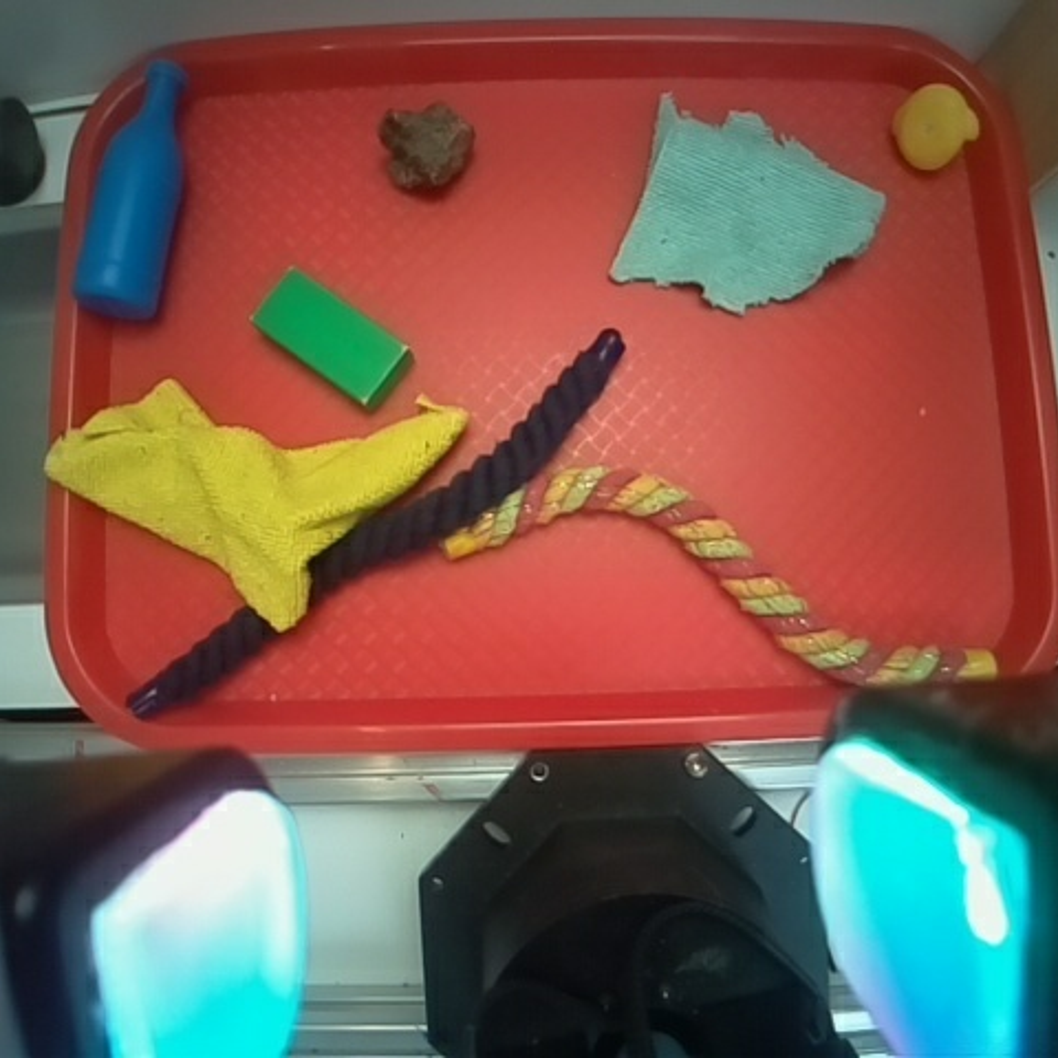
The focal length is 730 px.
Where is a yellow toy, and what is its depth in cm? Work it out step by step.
Location: (937, 126)
Edge pixels: (900, 156), (964, 97)
Size in pixels = sqrt((964 - 900)**2 + (156 - 97)**2) = 87 px
True size ~ 3.7 cm
Depth = focal length * true size / size in pixels = 730 * 3.7 / 87 = 31.0 cm
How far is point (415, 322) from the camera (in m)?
0.310
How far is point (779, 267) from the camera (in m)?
0.312
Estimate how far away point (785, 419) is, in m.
0.309
